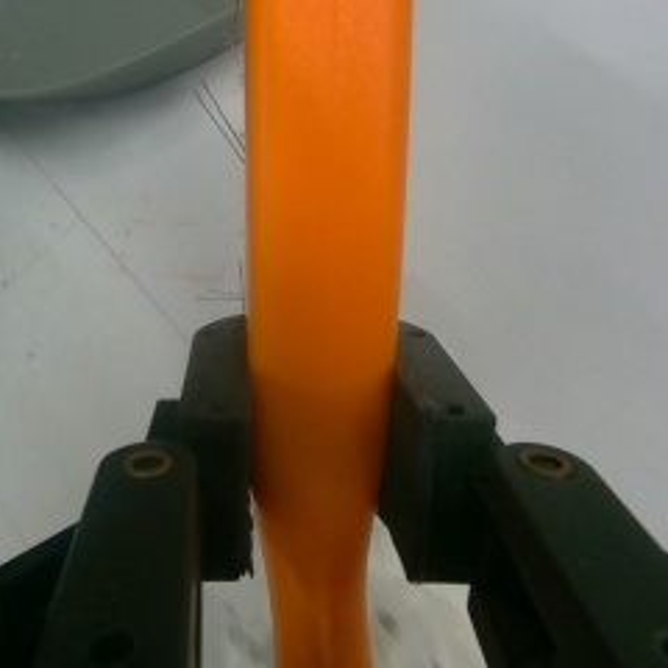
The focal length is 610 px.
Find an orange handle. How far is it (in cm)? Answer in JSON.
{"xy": [327, 251], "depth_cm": 8.2}
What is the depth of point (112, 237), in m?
0.243
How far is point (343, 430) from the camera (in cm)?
8.8
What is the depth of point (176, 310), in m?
0.227
